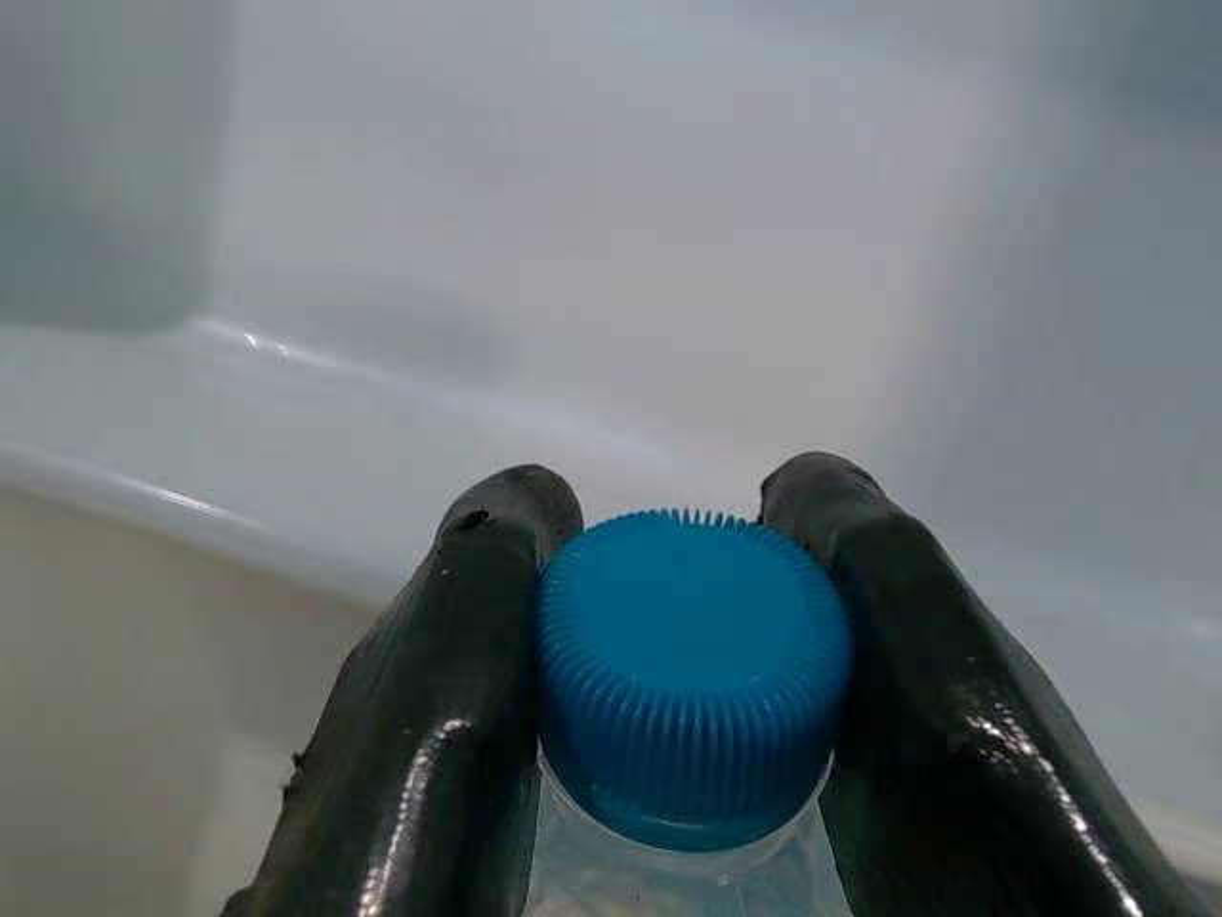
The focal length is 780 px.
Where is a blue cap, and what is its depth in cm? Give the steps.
Pixel: (697, 648)
Endpoints: (695, 514), (695, 849)
Size in pixels = 849 − 514 = 335 px
True size ≈ 3.0 cm
Distance = focal length × true size ÷ size in pixels = 780 × 3.0 ÷ 335 = 7.0 cm
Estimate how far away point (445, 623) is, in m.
0.064
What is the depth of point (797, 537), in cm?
8.4
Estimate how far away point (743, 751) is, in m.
0.062
